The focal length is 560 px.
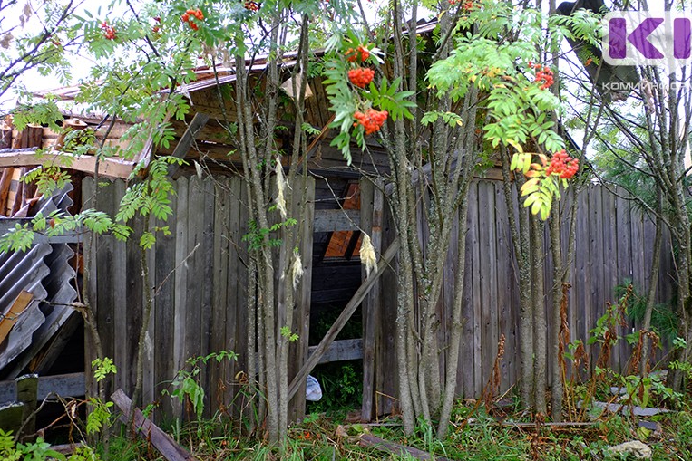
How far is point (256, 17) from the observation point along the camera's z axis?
252cm

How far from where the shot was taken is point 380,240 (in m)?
4.06

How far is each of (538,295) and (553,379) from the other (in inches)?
24.0

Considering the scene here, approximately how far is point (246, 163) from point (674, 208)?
357 centimetres

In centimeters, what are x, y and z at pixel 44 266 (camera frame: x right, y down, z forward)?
(-192, 23, 361)

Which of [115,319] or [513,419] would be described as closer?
[115,319]

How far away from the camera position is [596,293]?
5468mm

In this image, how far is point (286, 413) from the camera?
122 inches

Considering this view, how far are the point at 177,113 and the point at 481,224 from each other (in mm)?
2771

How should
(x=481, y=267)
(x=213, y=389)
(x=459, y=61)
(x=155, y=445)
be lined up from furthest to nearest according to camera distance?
(x=481, y=267) → (x=213, y=389) → (x=155, y=445) → (x=459, y=61)

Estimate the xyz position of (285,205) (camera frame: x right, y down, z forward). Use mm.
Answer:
(-321, -134, 2976)

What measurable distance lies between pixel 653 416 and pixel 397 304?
6.76 feet

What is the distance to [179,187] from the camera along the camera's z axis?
340 centimetres

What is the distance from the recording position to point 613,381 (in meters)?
5.02

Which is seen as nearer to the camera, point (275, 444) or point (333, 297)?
point (275, 444)

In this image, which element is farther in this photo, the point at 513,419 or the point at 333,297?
the point at 333,297

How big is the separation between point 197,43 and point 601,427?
135 inches

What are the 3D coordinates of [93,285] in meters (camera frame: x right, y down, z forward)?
(-1.40, 0.31, 3.13)

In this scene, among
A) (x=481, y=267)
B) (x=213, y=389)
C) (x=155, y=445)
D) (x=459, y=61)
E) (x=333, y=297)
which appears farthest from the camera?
(x=333, y=297)

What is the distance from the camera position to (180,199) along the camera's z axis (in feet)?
11.1

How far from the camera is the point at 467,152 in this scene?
359 centimetres

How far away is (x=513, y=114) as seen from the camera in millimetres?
2182

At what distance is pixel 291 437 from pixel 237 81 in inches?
83.8
